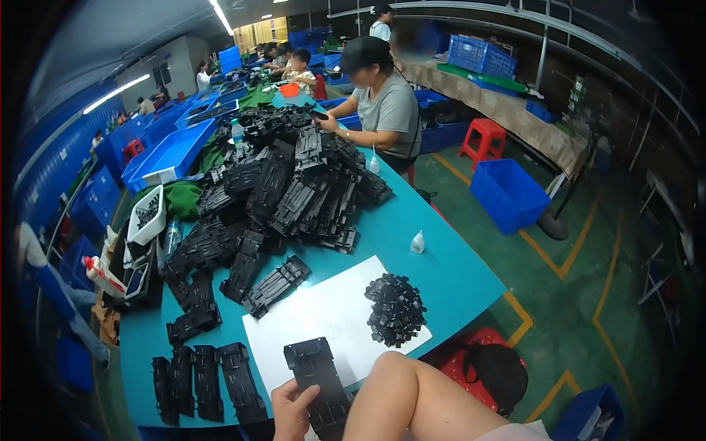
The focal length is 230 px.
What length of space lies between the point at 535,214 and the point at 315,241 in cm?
180.9

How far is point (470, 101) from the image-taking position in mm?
2119

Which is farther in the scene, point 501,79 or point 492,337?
point 501,79

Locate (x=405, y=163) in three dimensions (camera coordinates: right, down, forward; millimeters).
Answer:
(234, -287, 1197)

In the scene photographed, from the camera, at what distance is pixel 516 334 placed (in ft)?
3.341

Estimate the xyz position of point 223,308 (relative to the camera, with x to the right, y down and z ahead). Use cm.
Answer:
(-36.5, 24.0, 47.7)

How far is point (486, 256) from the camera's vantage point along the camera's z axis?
4.573 ft

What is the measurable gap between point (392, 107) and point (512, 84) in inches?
72.59

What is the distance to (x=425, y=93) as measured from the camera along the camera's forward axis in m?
2.870

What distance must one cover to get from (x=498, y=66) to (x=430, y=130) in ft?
4.880

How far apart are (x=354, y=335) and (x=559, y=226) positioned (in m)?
2.102

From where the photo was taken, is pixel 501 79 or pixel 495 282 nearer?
pixel 495 282

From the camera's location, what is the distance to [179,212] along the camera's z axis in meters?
0.635

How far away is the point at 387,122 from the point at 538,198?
1504 mm

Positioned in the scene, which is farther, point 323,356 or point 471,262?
point 471,262

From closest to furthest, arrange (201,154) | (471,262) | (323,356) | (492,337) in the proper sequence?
(323,356), (471,262), (492,337), (201,154)

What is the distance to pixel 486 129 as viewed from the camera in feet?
5.698

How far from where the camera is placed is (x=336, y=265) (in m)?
0.570

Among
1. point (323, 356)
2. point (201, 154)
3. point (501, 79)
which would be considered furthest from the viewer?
point (501, 79)

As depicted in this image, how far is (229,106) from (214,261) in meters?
1.343

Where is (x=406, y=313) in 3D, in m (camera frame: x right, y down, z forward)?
(0.097, 0.215, 0.466)

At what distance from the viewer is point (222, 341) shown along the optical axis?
15.89 inches

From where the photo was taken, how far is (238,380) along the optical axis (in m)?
0.333
